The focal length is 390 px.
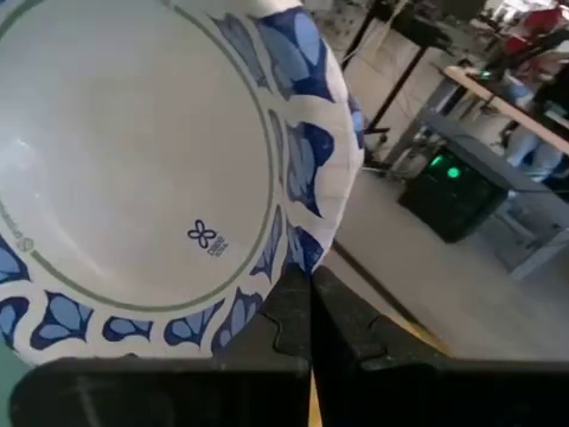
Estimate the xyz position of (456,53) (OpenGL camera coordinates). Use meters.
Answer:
(1.270, 1.178, -2.860)

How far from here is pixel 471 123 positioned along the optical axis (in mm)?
2978

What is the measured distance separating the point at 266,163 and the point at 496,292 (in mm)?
2729

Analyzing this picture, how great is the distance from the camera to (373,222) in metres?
2.44

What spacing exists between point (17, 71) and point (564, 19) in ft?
14.14

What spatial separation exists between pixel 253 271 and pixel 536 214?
3080 millimetres

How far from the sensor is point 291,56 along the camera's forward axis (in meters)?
0.10

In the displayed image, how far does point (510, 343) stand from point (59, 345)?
2468 millimetres

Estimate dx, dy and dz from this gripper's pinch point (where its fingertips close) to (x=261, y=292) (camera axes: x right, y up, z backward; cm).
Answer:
(-1.6, -1.1, -3.6)

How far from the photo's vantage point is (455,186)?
2.57 meters

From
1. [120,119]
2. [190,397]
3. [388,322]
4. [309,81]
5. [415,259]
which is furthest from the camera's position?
[415,259]

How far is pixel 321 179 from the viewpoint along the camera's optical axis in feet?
0.35

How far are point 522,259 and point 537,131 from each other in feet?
3.03

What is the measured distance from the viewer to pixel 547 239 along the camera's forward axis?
2.63 m

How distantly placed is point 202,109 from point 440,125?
9.358ft

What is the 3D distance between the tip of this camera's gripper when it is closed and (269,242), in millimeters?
36

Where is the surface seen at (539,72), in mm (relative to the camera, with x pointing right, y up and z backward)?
(1884, 1038, -2873)

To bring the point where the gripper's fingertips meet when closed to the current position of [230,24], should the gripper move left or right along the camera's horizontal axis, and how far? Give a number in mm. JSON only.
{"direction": "left", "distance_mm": 23}

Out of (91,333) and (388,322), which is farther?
(91,333)

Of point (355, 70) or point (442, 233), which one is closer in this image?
point (442, 233)

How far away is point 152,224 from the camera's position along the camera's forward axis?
0.538 feet

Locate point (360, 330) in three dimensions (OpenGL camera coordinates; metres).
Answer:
(0.013, -0.021, -0.068)

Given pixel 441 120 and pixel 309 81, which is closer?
pixel 309 81

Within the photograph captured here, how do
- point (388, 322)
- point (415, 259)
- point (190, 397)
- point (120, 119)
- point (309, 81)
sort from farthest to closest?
point (415, 259) → point (120, 119) → point (309, 81) → point (388, 322) → point (190, 397)

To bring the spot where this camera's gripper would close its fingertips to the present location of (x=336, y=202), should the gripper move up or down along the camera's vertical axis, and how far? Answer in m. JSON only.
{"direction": "up", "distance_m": 0.022}

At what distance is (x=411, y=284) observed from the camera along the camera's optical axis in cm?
212.8

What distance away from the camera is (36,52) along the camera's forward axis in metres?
0.14
